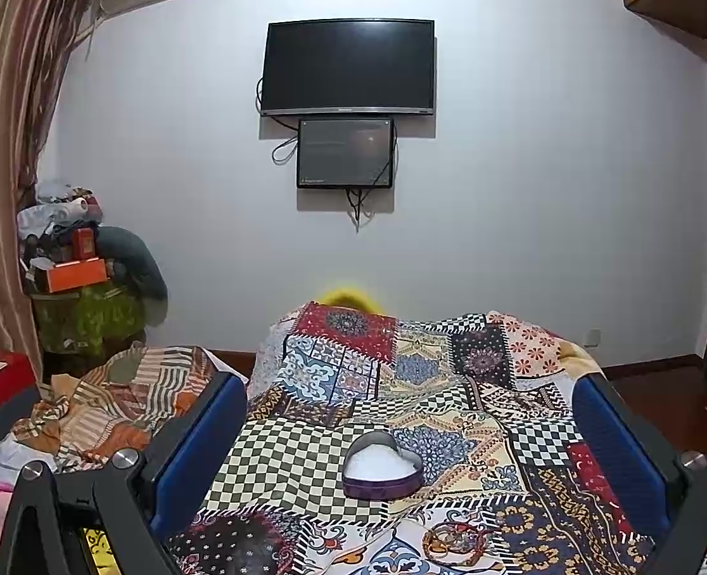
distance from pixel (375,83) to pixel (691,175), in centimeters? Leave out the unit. 174
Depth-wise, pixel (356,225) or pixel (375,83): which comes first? pixel (375,83)
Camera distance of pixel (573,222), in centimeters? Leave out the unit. 157
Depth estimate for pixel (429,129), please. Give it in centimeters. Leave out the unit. 153
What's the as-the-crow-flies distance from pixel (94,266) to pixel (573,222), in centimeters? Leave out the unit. 211
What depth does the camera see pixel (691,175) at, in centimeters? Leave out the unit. 144
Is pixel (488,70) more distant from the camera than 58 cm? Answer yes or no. Yes.
